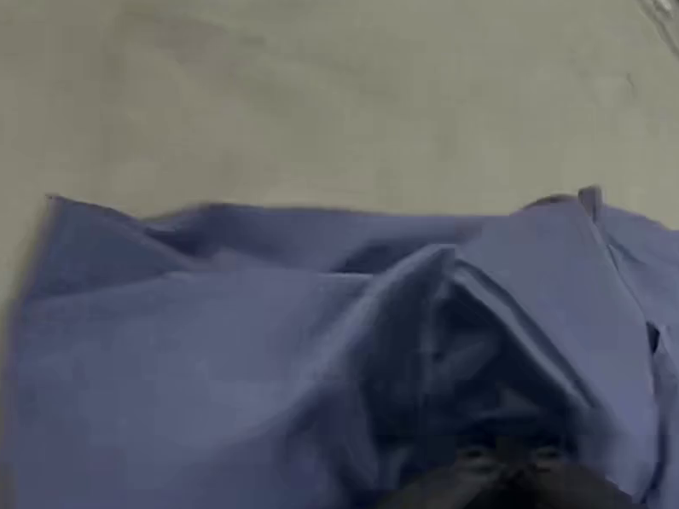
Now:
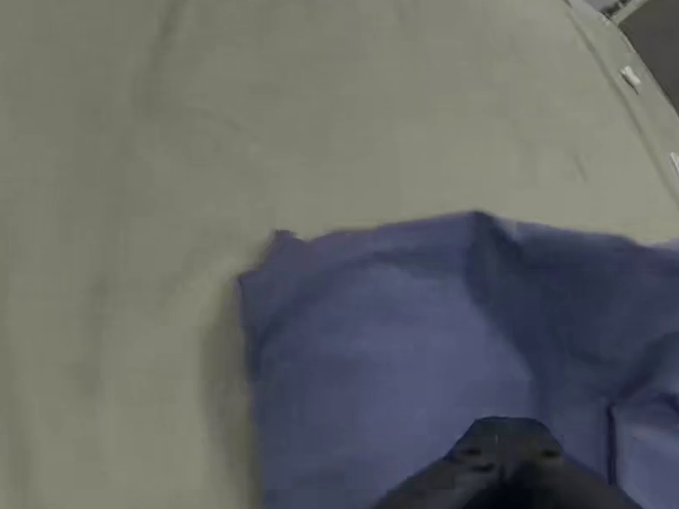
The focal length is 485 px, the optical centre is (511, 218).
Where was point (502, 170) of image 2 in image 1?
[560, 92]
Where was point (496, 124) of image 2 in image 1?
[544, 44]
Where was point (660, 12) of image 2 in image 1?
out of view
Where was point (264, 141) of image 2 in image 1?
[290, 64]
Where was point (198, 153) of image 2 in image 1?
[209, 81]
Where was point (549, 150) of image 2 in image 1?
[601, 72]
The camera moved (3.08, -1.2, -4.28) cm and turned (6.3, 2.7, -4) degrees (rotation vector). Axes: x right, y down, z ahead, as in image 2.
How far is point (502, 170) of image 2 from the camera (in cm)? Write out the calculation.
In image 1: (560, 92)
Lens distortion: small
Without the rotation = (560, 92) rotated by (-6.3, -2.7, 4) degrees = (543, 151)
Shift in x = 543 − 502 = 41 px
Pixels from centre = 543 − 511 = 32 px
Depth = (focal length × move right − pixels from centre × move ahead) / shift = (485 × 3.08 − 32 × (-4.28)) / 41 = (1493.8 − (-136.96)) / 41 = 1630.76 / 41 = 39.8 cm
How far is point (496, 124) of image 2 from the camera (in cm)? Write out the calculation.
In image 1: (544, 44)
Lens distortion: too large to triangulate
Estimated depth ≈ 43.2 cm
